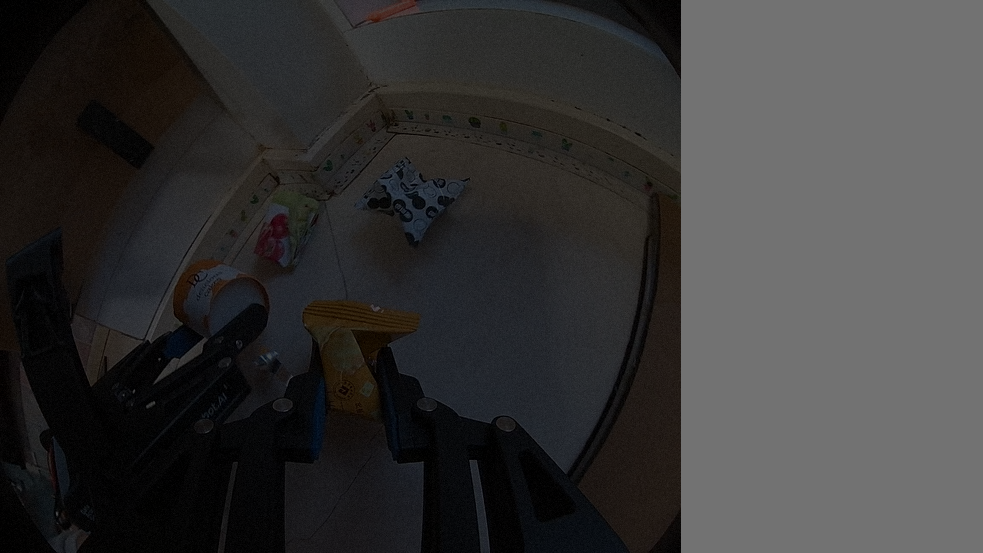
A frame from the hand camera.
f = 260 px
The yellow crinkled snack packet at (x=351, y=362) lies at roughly 97 mm from the camera.
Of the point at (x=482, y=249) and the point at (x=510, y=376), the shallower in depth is the point at (x=510, y=376).
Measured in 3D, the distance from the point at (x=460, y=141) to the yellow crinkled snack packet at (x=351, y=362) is 200 mm.
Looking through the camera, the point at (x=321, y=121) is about 199 mm away.
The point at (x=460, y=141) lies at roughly 184 mm from the camera.
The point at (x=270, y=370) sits 183 mm from the camera.
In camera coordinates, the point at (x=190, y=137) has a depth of 201 mm.
